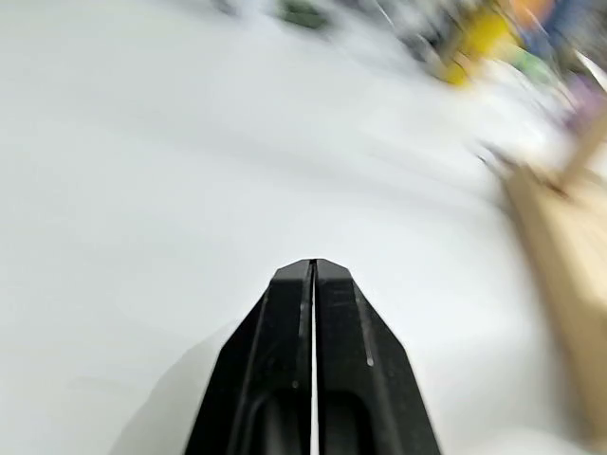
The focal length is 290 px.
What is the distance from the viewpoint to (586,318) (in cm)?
14.6

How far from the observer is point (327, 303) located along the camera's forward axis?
0.07 meters

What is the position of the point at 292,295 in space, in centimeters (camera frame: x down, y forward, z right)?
(1.2, 7.4, -0.4)

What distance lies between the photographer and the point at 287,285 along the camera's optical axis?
7.7 cm

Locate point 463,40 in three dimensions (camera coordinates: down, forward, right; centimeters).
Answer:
(-31.6, 43.5, 23.2)

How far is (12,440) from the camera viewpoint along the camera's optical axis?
7.6cm

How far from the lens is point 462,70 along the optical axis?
17.93 inches

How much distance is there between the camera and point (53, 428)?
0.08 metres

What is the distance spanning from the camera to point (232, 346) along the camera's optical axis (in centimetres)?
6.4

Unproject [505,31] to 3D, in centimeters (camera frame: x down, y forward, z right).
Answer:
(-31.7, 41.6, 28.6)

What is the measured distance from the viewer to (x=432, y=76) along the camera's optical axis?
0.50m

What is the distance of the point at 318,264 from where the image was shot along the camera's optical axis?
9.0cm

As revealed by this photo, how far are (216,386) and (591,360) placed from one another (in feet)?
0.57
